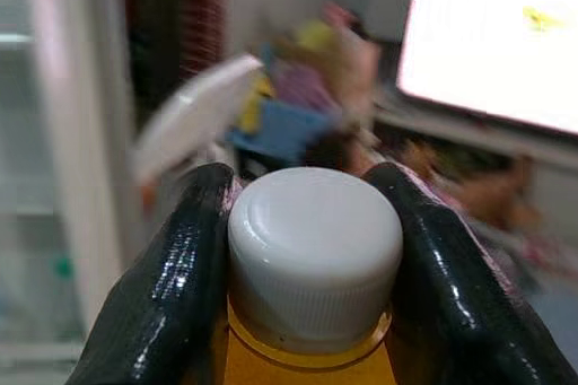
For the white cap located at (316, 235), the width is 1.0 in.
